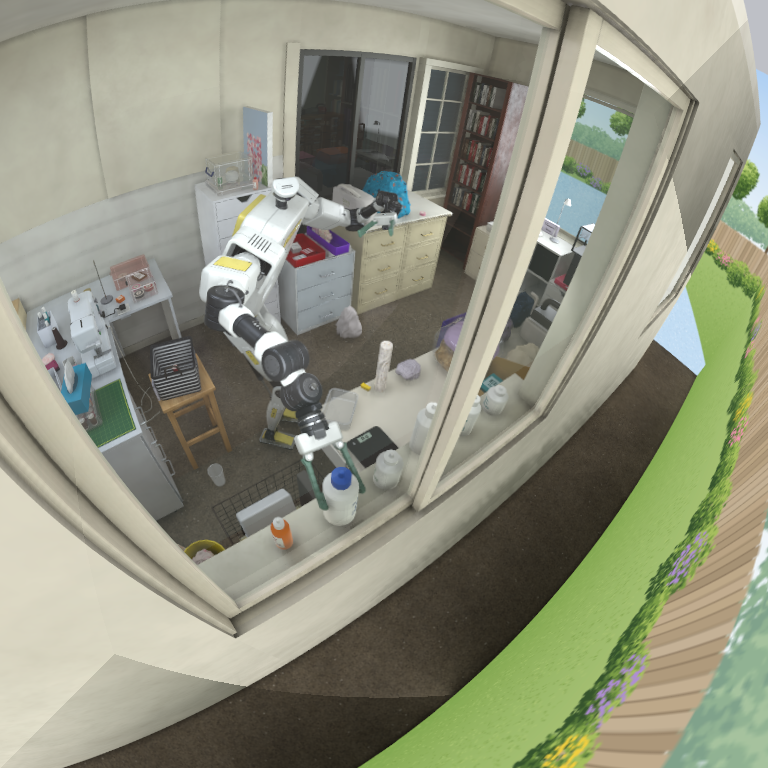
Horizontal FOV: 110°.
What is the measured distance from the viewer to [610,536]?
1932 mm

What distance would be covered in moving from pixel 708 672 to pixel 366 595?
1216mm

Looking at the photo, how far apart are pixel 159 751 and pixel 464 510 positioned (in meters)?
1.885

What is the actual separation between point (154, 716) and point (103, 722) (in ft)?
1.089

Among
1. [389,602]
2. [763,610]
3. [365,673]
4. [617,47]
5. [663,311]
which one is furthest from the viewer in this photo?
[663,311]

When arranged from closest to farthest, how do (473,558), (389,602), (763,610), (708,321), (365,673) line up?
(763,610) < (365,673) < (389,602) < (473,558) < (708,321)

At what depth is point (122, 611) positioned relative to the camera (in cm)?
36.1

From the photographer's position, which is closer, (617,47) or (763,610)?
(617,47)

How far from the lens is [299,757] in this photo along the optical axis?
1226mm

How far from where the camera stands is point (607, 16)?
244 millimetres

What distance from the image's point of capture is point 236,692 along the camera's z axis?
140.3cm

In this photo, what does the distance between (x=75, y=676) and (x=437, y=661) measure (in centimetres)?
172.0

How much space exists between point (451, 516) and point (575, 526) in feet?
4.640

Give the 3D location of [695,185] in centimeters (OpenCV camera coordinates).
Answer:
(97.5, -62.1, 87.1)

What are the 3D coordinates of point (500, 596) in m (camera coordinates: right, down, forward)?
(0.632, 1.153, 1.894)

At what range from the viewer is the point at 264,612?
2.550ft

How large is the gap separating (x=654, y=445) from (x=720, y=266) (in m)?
2.012

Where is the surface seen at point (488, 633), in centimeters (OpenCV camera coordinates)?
(54.3, 129.7, 174.8)

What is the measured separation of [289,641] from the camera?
1131 millimetres

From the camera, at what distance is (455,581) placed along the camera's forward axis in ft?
6.371

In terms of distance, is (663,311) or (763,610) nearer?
(763,610)

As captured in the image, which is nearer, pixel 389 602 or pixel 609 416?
pixel 389 602

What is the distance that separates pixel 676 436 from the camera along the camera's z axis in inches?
92.12
